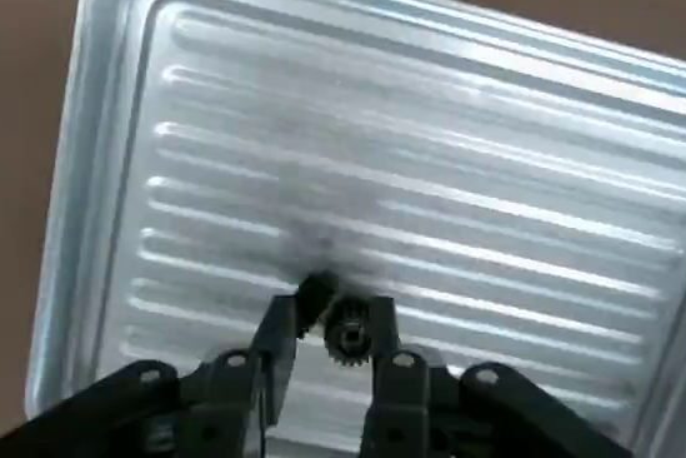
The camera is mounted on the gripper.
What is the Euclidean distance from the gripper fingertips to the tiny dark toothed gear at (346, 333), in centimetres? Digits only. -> 2.3
